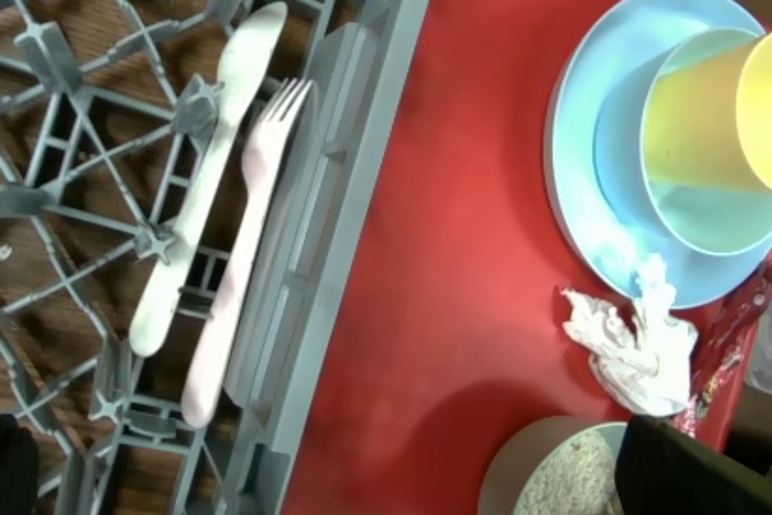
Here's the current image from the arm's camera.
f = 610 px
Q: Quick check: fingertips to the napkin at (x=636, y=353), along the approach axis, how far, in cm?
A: 20.2 centimetres.
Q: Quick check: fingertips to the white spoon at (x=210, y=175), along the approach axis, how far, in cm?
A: 16.8 centimetres.
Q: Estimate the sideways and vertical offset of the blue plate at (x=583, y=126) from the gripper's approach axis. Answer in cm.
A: Right by 14.4 centimetres, down by 2.4 centimetres.
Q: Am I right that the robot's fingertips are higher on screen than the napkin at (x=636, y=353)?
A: No.
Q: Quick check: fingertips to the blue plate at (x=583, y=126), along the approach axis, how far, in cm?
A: 26.0 centimetres.
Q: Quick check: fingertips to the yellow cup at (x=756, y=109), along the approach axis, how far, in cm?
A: 20.3 centimetres.
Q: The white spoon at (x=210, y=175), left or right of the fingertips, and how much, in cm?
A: Left by 4.8 centimetres.
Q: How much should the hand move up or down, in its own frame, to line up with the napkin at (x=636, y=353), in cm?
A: Down by 13.6 centimetres.
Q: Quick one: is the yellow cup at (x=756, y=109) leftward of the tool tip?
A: No.
